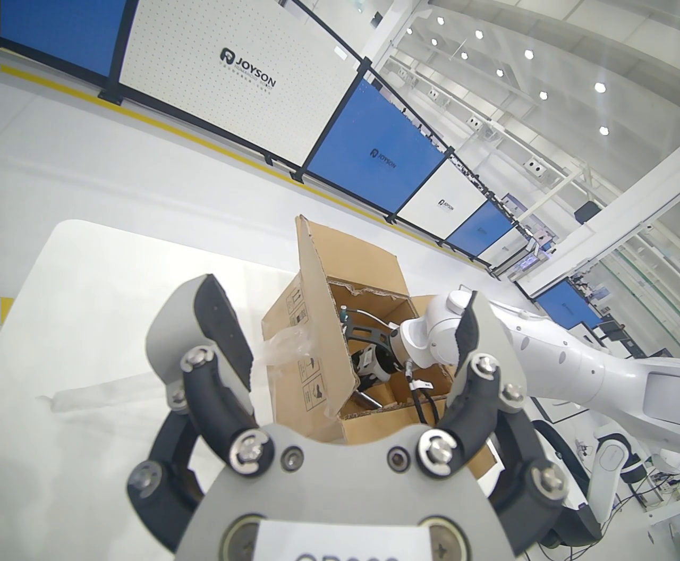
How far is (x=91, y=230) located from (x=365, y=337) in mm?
492

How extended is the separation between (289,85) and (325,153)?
2.090ft

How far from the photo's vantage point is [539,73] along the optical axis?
5.888 meters

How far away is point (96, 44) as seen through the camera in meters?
1.315

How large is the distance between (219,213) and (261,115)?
3.319 feet

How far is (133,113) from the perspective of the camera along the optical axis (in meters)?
1.596

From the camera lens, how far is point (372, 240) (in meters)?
2.665

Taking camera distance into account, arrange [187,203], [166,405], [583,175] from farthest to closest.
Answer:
1. [583,175]
2. [187,203]
3. [166,405]

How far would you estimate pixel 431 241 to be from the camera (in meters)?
3.952

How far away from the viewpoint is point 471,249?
453.8 centimetres

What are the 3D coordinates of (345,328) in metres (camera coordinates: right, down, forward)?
(0.000, 0.075, 0.400)

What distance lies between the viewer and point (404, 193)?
3.110m

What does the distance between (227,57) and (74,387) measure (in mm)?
2177

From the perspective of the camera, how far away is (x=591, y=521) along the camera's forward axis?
119.6 cm

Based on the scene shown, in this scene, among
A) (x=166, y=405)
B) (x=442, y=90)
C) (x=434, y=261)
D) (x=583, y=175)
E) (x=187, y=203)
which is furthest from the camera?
(x=442, y=90)

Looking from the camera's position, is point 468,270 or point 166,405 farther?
point 468,270

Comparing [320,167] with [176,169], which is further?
[320,167]

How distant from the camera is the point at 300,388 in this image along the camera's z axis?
0.333 meters

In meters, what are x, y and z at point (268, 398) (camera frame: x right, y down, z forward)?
(-0.125, 0.190, 0.404)

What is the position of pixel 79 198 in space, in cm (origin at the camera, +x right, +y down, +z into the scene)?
(-116.7, -36.0, 103.8)

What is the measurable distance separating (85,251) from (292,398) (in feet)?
1.317

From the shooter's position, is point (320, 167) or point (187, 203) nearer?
point (187, 203)

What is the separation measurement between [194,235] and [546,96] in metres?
8.965
